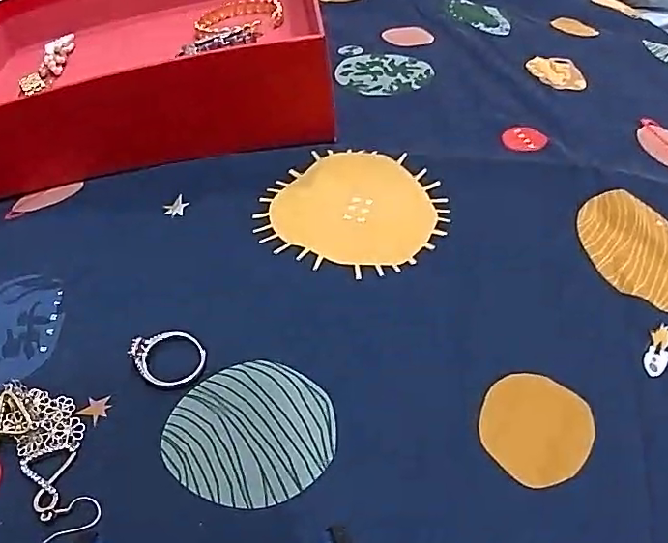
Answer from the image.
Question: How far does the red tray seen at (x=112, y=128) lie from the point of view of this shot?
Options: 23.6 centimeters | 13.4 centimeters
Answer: 23.6 centimeters

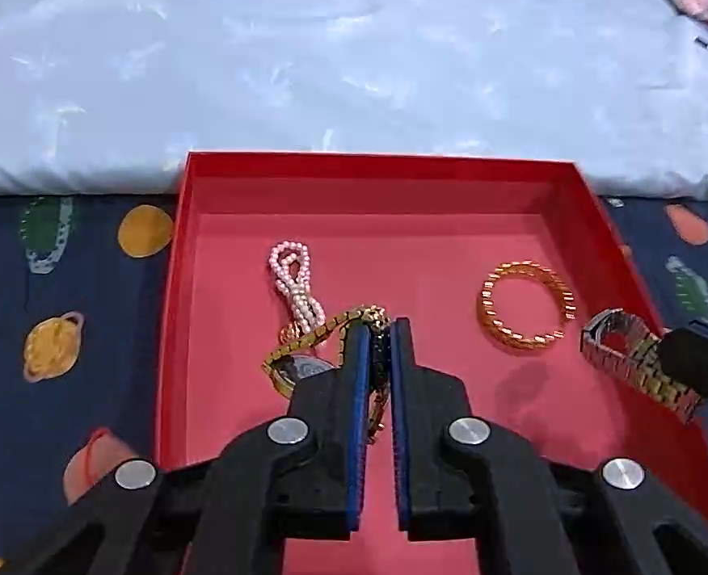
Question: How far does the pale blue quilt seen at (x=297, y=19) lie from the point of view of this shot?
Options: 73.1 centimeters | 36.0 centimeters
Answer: 36.0 centimeters

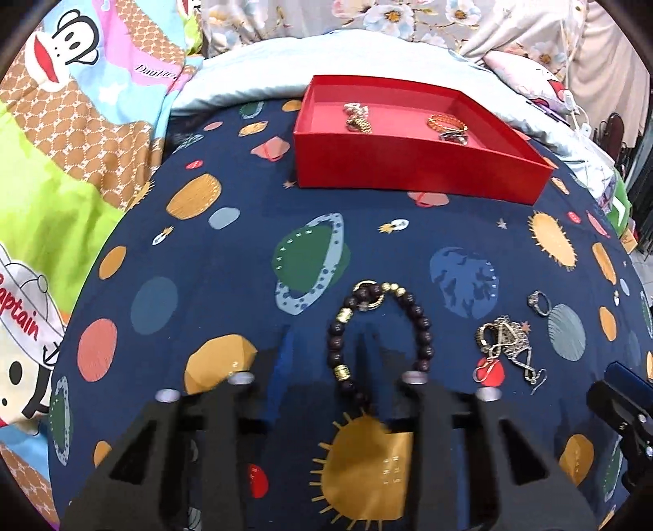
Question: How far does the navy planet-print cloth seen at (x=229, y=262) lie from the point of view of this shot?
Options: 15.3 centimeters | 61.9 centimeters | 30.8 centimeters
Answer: 15.3 centimeters

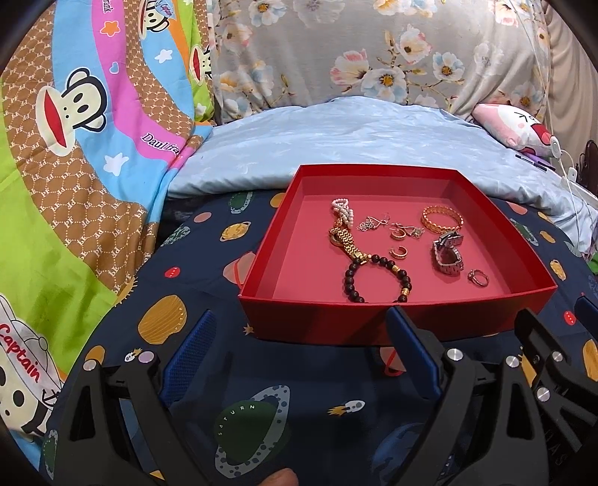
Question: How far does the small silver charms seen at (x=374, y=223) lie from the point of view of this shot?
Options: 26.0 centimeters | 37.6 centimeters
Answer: 26.0 centimeters

